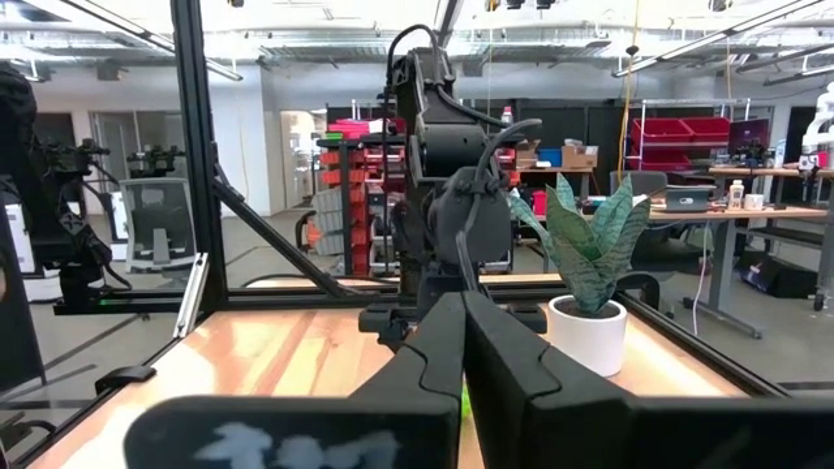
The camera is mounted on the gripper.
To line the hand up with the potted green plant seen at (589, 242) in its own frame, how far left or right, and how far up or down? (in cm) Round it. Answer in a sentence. The in-plane displacement from the gripper axis to the potted green plant seen at (589, 242) amounts to 18 centimetres to the right and 12 centimetres down.
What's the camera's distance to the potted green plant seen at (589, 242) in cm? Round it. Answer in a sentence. Seen from the camera, the potted green plant seen at (589, 242) lies at a depth of 48 centimetres.
